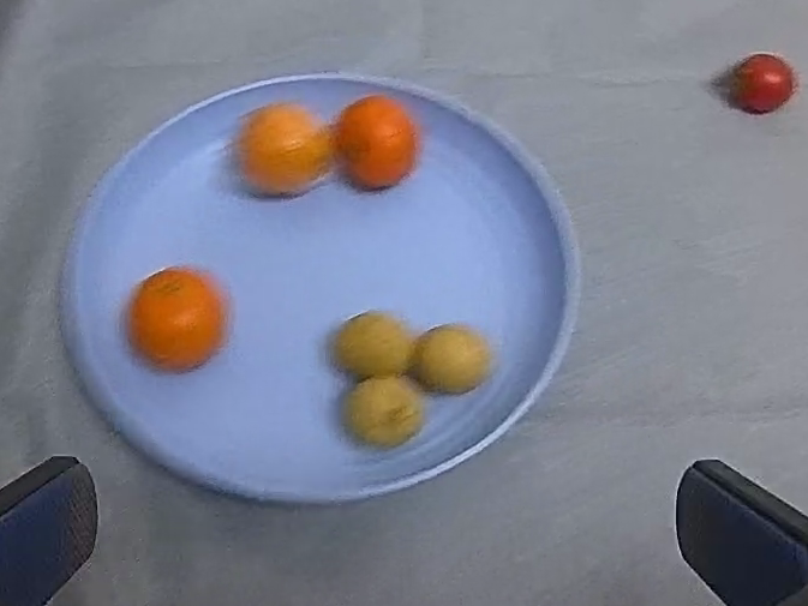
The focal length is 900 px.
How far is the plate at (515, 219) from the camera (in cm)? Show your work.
Physical size ≈ 19.8 cm
Opposite edges: (61, 289), (574, 289)
Size in the image = 574 - 61 = 513 px
Depth = focal length × physical size / size in the image = 900 × 19.8 / 513 = 34.7 cm
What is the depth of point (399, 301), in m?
0.35
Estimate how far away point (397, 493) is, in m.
0.31
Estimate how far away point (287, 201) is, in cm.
38.0
